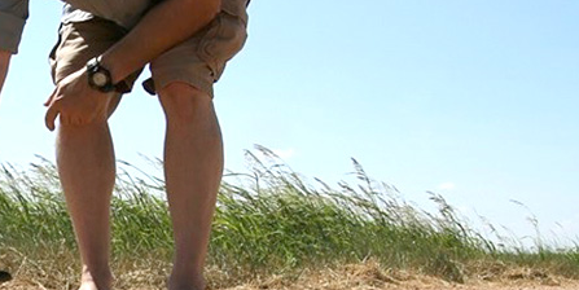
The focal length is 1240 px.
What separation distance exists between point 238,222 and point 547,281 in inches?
85.7

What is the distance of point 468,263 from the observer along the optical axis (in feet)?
29.0

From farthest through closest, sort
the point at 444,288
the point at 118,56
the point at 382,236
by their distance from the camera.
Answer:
the point at 382,236
the point at 444,288
the point at 118,56

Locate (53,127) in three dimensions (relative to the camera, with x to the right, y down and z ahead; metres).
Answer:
(-0.89, -0.07, 4.63)

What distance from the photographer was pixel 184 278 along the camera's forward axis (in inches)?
177

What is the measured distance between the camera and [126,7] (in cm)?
443

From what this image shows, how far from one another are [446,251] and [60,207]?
9.08 ft

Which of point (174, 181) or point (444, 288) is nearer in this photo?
point (174, 181)

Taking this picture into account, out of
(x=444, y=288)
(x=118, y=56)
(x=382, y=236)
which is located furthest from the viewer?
(x=382, y=236)

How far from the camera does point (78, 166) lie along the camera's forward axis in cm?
462

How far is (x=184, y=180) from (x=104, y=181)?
38cm

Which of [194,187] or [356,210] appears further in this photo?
[356,210]

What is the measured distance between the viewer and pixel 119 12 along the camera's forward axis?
446cm

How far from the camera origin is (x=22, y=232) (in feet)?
25.2

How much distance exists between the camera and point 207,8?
14.2ft

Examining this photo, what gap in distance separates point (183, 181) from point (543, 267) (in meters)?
5.58

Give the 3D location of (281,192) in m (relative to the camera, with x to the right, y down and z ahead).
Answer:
(-0.06, 0.34, 9.15)

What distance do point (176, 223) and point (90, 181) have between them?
0.38 meters

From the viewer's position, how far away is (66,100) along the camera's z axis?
4305 millimetres

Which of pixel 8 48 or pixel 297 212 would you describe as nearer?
pixel 8 48

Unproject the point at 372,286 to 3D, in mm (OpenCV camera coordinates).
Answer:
(480, 831, 7424)

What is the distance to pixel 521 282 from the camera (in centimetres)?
863

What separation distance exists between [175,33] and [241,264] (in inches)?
132
